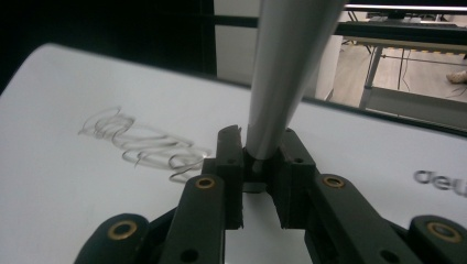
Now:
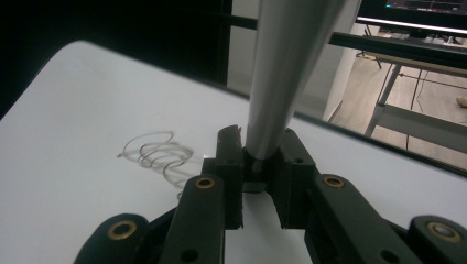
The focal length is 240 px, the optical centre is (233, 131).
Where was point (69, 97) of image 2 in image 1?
[43, 92]
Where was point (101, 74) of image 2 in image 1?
[69, 70]
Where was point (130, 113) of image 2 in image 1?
[91, 98]
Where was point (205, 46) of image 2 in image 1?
[190, 48]
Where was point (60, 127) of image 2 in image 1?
[36, 118]
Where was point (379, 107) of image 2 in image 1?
[366, 90]
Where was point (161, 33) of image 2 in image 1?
[145, 39]
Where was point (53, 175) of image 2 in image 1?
[31, 156]
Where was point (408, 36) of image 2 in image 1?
[386, 18]
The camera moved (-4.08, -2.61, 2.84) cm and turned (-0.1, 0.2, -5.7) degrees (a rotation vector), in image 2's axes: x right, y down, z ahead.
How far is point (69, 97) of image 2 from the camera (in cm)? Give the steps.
Match in image 1: (43, 92)
Lens distortion: small
With the camera's turn undone = (43, 92) rotated by (0.1, -0.2, 5.7) degrees = (46, 73)
Disparity in y = 73 - 97 = -24 px
Pixels from centre = 73 - 131 = -58 px
Depth = (focal length * move down - pixels from centre * move ahead) / disparity = (240 * (-2.61) - (-58) * 2.84) / (-24) = (-626.4 - (-164.72)) / (-24) = -461.68 / (-24) = 19.2 cm
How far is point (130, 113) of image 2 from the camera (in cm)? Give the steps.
Match in image 1: (91, 98)
Lens distortion: small
With the camera's turn undone = (91, 98) rotated by (0.1, -0.2, 5.7) degrees = (94, 83)
Disparity in x = 94 - 130 = -36 px
Pixels from centre = 94 - 233 = -139 px
Depth = (focal length * move right - pixels from centre * move ahead) / disparity = (240 * (-4.08) - (-139) * 2.84) / (-36) = (-979.2 - (-394.76)) / (-36) = -584.44 / (-36) = 16.2 cm
